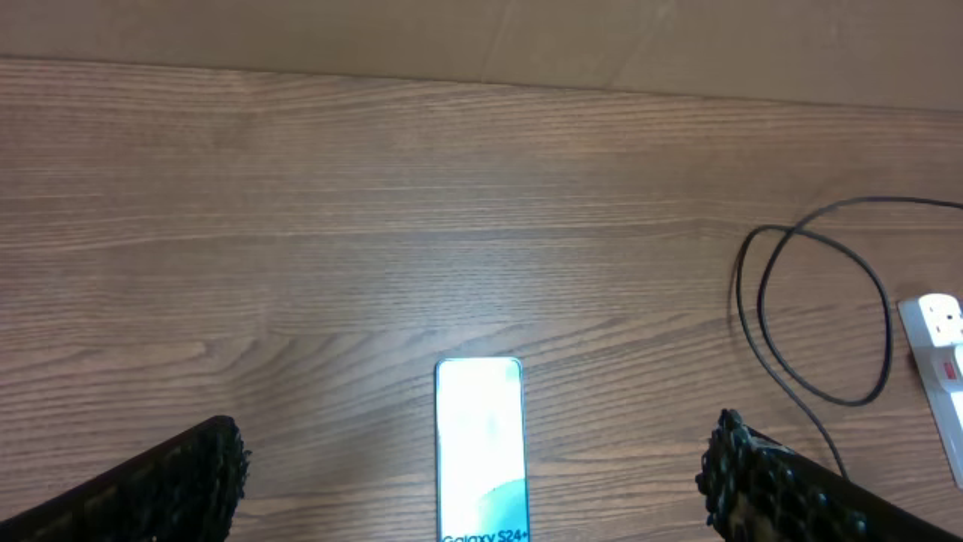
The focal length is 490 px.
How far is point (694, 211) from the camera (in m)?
0.533
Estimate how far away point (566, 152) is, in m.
0.516
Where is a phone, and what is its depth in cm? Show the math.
Pixel: (479, 401)
Edge pixels: (436, 451), (524, 449)
Apparent size = √((524 - 436)² + (451 - 449)²) = 88 px
Actual size ≈ 7.5 cm
Distance from the camera = focal length · actual size / apparent size = 490 · 7.5 / 88 = 41.8 cm
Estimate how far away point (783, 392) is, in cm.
50.0
